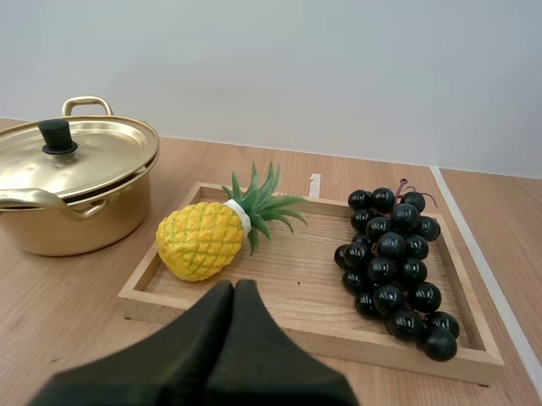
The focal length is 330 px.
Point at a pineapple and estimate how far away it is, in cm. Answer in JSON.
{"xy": [200, 237], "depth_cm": 23.5}
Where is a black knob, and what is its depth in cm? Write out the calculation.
Pixel: (55, 130)
Endpoints: (54, 119), (61, 154)
Size in pixels = sqrt((61 - 54)^2 + (154 - 119)^2) = 36 px
Real size: about 3.1 cm
Depth = focal length * real size / size in pixels = 330 * 3.1 / 36 = 28.4 cm
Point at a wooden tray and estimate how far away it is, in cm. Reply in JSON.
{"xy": [294, 270], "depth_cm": 28.3}
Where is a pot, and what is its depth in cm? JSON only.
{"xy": [81, 196], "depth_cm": 25.1}
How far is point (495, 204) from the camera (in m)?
0.393
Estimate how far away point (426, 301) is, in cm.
22.0
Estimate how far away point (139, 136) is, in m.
0.339
